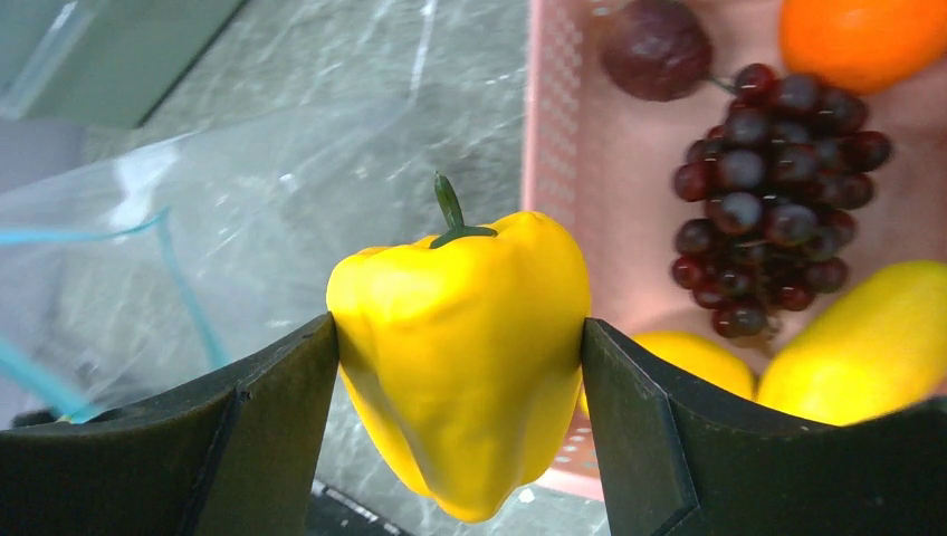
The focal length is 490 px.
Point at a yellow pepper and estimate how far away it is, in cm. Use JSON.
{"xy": [458, 307], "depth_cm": 11.2}
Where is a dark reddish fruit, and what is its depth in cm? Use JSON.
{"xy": [656, 53], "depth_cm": 26.8}
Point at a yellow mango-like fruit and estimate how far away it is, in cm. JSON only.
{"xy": [859, 367], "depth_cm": 21.4}
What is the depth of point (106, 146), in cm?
60.1
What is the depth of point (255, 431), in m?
0.090
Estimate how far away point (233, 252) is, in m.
0.490
